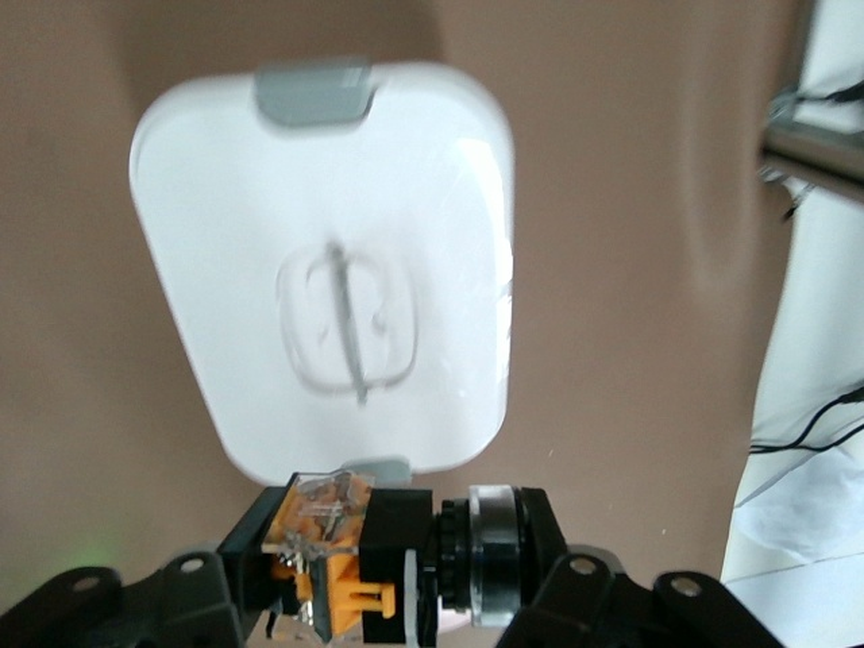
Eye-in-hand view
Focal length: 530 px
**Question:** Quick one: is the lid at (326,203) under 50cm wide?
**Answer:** Yes

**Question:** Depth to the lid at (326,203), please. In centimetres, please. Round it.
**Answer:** 33

